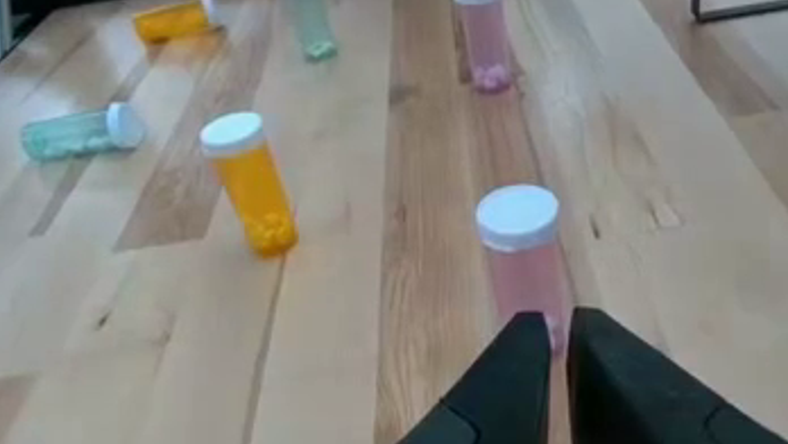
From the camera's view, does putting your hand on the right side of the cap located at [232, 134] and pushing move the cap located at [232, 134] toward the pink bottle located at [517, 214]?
no
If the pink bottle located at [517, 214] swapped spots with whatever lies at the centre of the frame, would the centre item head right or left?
right
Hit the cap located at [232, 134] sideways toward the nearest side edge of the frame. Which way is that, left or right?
left
